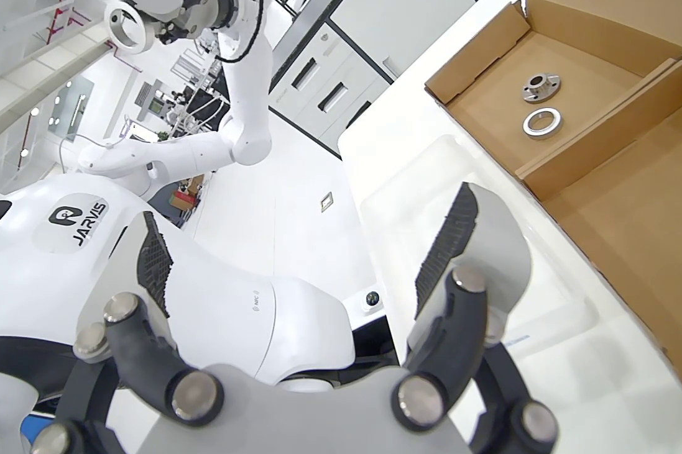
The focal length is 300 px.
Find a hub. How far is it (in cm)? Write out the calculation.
Pixel: (541, 86)
Endpoints: (523, 88), (559, 88)
Size in the image = 559 - 523 = 36 px
Real size: about 5.2 cm
Depth = focal length * real size / size in the image = 300 * 5.2 / 36 = 43.3 cm
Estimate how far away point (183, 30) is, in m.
0.347
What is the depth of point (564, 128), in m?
0.406
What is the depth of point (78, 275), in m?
0.332
